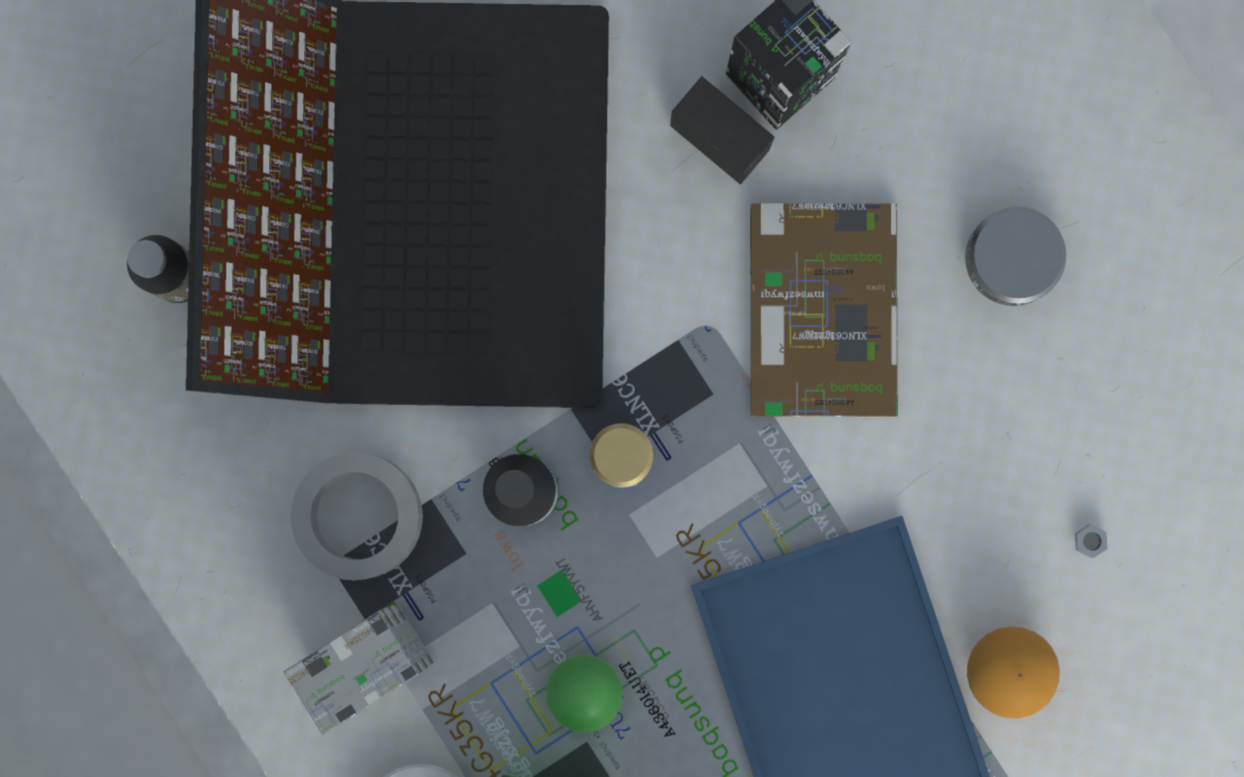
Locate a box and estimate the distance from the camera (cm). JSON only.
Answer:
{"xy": [359, 667], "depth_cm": 208.5}

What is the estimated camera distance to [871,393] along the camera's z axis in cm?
225.9

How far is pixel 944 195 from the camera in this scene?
2280 mm

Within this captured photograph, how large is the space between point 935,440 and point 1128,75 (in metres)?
0.368

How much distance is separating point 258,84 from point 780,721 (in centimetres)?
71.1

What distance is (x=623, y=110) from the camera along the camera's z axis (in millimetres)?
2284

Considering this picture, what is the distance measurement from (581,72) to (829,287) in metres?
0.290

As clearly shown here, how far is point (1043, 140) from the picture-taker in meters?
2.282

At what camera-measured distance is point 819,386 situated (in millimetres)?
2259

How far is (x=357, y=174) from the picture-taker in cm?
226.9

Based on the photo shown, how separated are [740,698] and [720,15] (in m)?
0.606

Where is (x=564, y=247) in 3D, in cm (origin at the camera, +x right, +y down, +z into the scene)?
(-5.1, -12.5, 226.5)

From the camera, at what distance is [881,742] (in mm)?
2253

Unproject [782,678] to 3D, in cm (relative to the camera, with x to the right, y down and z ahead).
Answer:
(14.1, 25.4, 225.5)

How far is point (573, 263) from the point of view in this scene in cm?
226.5
